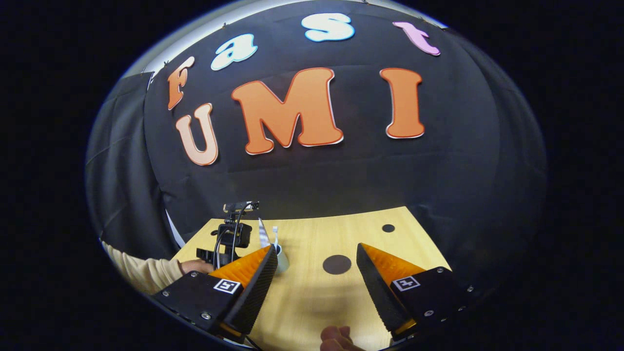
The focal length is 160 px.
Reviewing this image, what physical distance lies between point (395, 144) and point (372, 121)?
5.36 inches

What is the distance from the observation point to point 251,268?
10.3 cm

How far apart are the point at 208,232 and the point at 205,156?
46.1cm

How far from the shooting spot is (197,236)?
63.4 cm

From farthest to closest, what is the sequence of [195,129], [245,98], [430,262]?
[195,129], [245,98], [430,262]

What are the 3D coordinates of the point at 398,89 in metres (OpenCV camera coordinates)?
(0.308, -0.371, 0.415)

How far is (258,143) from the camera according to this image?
22.32 inches

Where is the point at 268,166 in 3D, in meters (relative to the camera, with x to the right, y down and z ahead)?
(-0.182, -0.062, 0.615)

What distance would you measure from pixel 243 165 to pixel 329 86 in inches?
19.55

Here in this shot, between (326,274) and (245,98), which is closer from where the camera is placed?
(326,274)

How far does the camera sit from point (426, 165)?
545 mm

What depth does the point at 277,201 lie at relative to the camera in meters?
0.70

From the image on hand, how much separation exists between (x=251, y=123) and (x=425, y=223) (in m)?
0.99

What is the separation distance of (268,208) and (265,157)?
0.29 meters

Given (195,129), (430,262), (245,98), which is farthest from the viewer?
(195,129)

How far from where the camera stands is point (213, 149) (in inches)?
23.28

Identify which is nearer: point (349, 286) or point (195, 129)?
point (349, 286)

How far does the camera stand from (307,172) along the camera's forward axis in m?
0.62

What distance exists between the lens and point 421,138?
19.37 inches

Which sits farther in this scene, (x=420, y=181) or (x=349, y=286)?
(x=420, y=181)

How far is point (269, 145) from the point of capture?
1.869ft

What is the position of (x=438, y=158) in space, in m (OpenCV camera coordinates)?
(0.550, -0.107, 0.513)

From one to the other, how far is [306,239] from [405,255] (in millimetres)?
396
